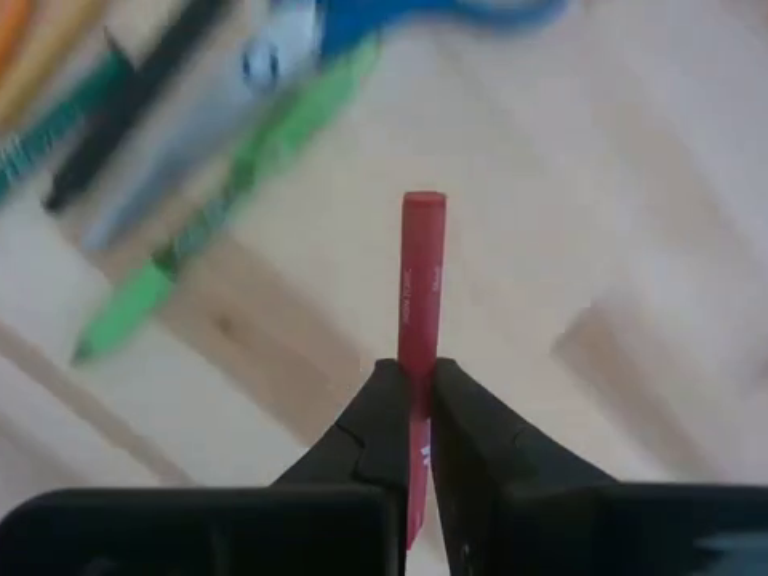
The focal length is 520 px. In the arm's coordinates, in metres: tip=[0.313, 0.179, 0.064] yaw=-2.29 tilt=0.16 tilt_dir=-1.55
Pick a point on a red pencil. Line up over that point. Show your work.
Red pencil: at (420, 304)
Where the gripper would land: (365, 290)
Offset right in the picture ≈ 0.000 m
Offset up in the picture ≈ 0.018 m, ignoring height (the point only appears below the landing spot because of the viewpoint)
Picture right, in the arm's axes = (cos(yaw), sin(yaw)) = (cos(-2.29), sin(-2.29)) = (-0.659, -0.752)
Picture up, in the arm's axes = (-sin(yaw), cos(yaw)) = (0.752, -0.659)
Move = offset right · picture right + offset up · picture up = 0.000 · (-0.659, -0.752) + 0.018 · (0.752, -0.659) = (0.014, -0.012) m
Goal = tip + move = (0.313, 0.179) + (0.014, -0.012) = (0.327, 0.167) m
Length of the move = √(0.014² + (-0.012)²) = 0.018 m
Lined up before the move (within 0.02 m)? 0.018 < 0.02, so yes
